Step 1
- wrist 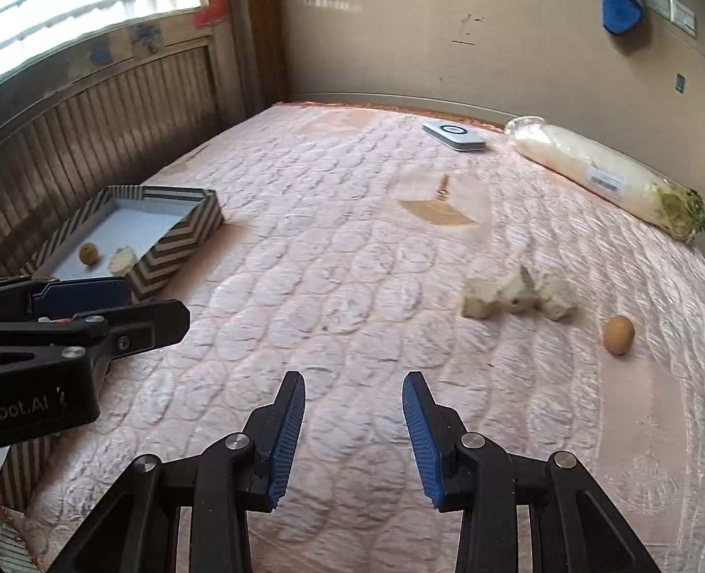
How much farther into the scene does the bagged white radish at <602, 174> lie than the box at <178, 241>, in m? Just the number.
0.062
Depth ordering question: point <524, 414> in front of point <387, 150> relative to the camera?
Yes
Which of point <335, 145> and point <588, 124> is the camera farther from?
point <588, 124>
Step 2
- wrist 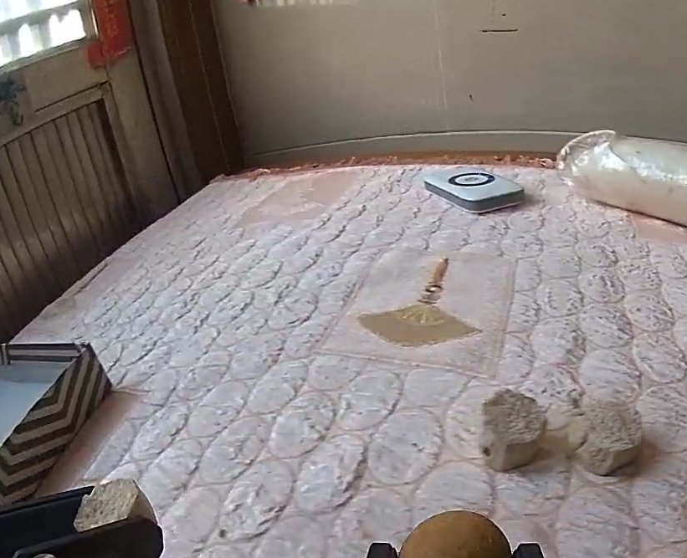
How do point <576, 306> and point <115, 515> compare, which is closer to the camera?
point <115, 515>
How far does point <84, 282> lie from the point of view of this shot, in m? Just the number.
0.532
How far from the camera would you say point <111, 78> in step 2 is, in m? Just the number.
0.703
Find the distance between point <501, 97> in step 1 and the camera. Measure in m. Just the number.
0.581
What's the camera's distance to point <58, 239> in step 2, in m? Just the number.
0.648
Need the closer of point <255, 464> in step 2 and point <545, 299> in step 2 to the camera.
point <255, 464> in step 2
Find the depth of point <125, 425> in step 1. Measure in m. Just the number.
0.145
